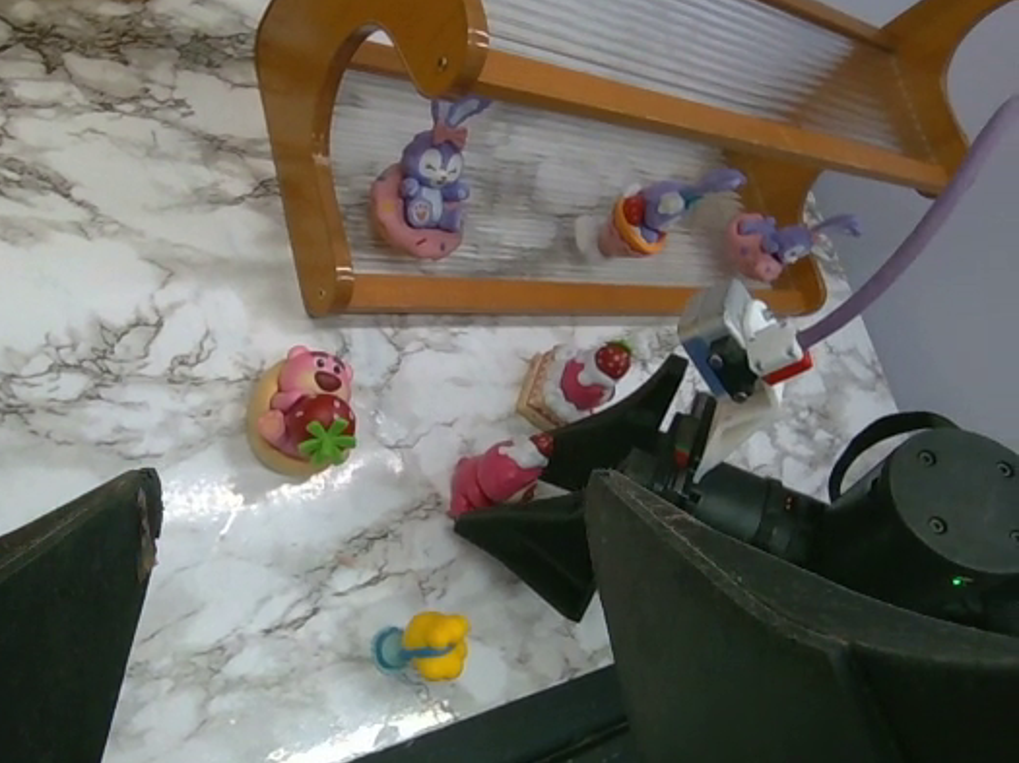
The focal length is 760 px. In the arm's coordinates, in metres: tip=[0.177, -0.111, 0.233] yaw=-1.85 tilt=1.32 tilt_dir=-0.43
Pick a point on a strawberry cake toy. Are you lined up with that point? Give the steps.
Strawberry cake toy: pixel (301, 420)
Where the gripper would land if lowered straight down: (125, 613)
Gap right in the picture ≈ 0.057 m
Gap up in the picture ≈ 0.084 m
Picture right, in the arm's axes = (cos(yaw), sin(yaw)) = (cos(-1.85), sin(-1.85)) = (-0.276, -0.961)
Picture up, in the arm's axes = (-sin(yaw), cos(yaw)) = (0.961, -0.276)
Move = gap right × picture right + gap up × picture up = 0.057 × (-0.276, -0.961) + 0.084 × (0.961, -0.276) = (0.065, -0.078) m
New position = tip + move = (0.177, -0.111) + (0.065, -0.078) = (0.242, -0.189) m
Length of the move = √(0.065² + (-0.078)²) = 0.102 m
Lined up (within 0.02 m)? 0.102 ≥ 0.02, so no
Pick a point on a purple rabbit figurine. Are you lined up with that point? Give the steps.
Purple rabbit figurine: pixel (429, 189)
Where the gripper would land if lowered straight down: (125, 613)
Gap right in the picture ≈ 0.124 m
Gap up in the picture ≈ 0.236 m
Picture right, in the arm's axes = (cos(yaw), sin(yaw)) = (cos(-1.85), sin(-1.85)) = (-0.276, -0.961)
Picture up, in the arm's axes = (-sin(yaw), cos(yaw)) = (0.961, -0.276)
Move = gap right × picture right + gap up × picture up = 0.124 × (-0.276, -0.961) + 0.236 × (0.961, -0.276) = (0.193, -0.184) m
New position = tip + move = (0.177, -0.111) + (0.193, -0.184) = (0.370, -0.295) m
Length of the move = √(0.193² + (-0.184)²) = 0.267 m
Lined up (within 0.02 m)? 0.267 ≥ 0.02, so no
